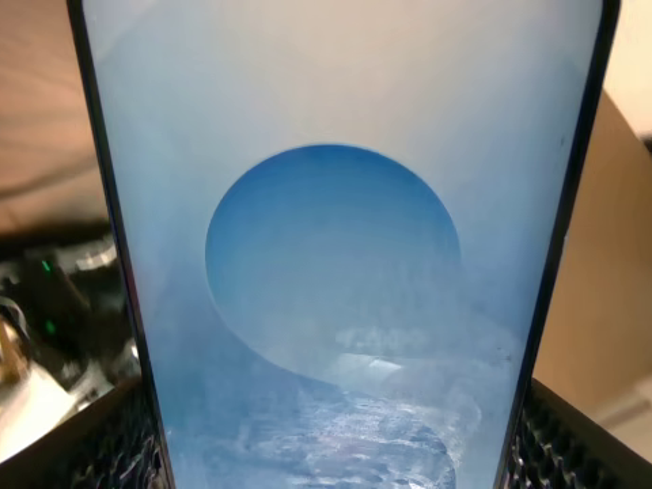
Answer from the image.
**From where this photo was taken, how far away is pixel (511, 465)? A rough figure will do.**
9 centimeters

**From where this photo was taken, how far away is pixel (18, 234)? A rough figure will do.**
45 centimeters

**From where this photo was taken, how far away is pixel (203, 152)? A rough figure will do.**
7 centimeters

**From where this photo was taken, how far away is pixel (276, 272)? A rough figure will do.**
8 centimeters

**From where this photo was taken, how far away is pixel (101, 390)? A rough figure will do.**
45 centimeters

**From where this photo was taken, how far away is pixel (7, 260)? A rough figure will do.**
44 centimeters

